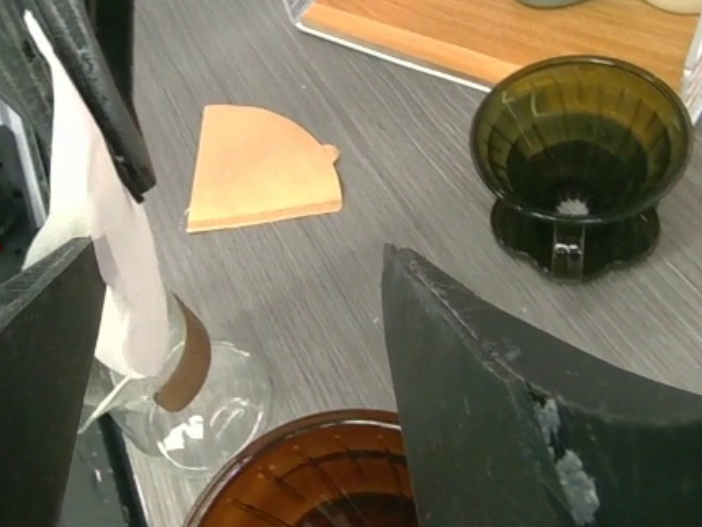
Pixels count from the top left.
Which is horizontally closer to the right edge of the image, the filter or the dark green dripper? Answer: the dark green dripper
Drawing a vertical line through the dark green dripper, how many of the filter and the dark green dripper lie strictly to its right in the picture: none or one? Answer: none
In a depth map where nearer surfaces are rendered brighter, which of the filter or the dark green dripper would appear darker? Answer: the dark green dripper
